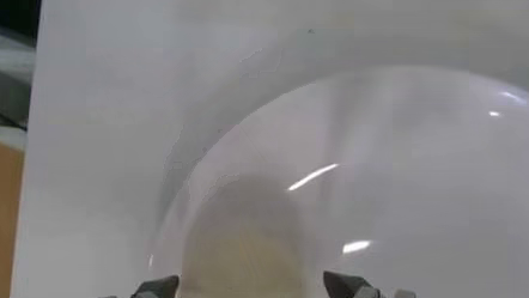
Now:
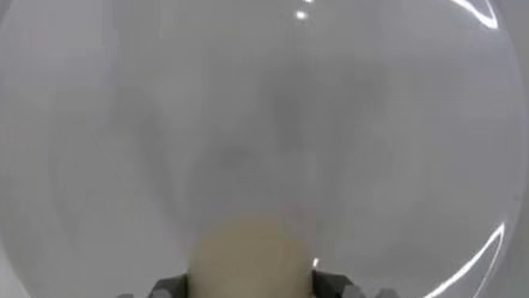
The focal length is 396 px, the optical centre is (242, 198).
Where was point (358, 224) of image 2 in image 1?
out of view
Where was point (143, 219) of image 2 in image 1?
out of view
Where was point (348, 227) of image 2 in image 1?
out of view
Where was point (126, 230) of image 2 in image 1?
out of view
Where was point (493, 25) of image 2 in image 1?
out of view
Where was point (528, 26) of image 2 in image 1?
out of view
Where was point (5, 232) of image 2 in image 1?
out of view
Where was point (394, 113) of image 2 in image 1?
out of view
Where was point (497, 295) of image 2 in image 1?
out of view
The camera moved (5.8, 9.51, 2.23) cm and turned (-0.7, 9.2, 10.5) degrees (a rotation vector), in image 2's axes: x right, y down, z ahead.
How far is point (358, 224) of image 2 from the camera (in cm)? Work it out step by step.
In image 1: out of view, so can't triangulate
Depth ≈ 24.5 cm
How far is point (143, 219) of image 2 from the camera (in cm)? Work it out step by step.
In image 1: out of view, so can't triangulate
Depth ≈ 24.4 cm
